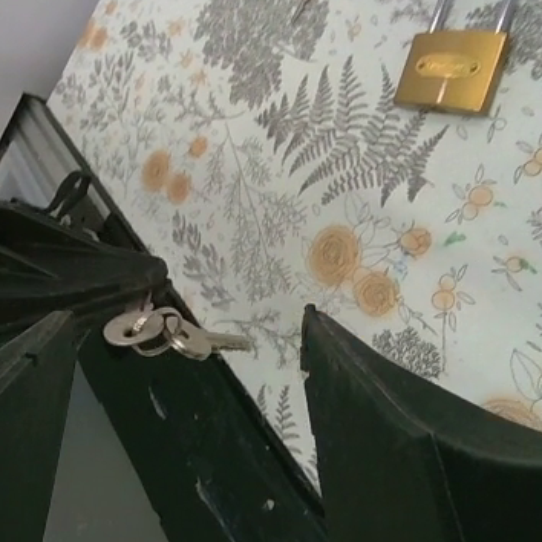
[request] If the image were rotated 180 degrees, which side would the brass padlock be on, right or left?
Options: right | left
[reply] left
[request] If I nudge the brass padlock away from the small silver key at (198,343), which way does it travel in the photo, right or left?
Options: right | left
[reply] right
